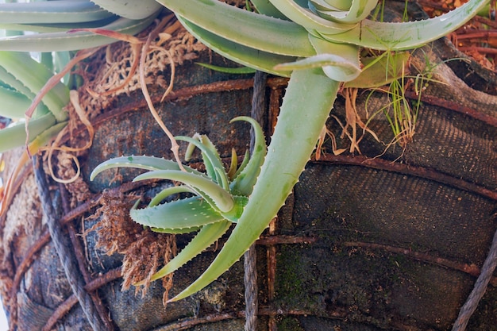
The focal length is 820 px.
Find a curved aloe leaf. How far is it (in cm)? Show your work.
Location: (278, 166)
Edge pixels: (178, 299), (325, 77)
Size in the image = √((325 − 178)² + (299 − 77)²) = 266 px
Real size ≈ 35.6 cm
Distance = focal length × real size / size in the image = 820 × 35.6 / 266 = 109.7 cm
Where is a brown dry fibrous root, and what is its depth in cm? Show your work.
Location: (132, 241)
Edge pixels: (102, 195), (167, 293)
Size in the image = √((167 − 102)² + (293 − 195)²) = 118 px
Real size ≈ 18.1 cm
Distance = focal length × real size / size in the image = 820 × 18.1 / 118 = 125.8 cm
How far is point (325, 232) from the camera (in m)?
1.24
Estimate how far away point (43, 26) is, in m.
1.35
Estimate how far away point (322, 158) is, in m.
1.25
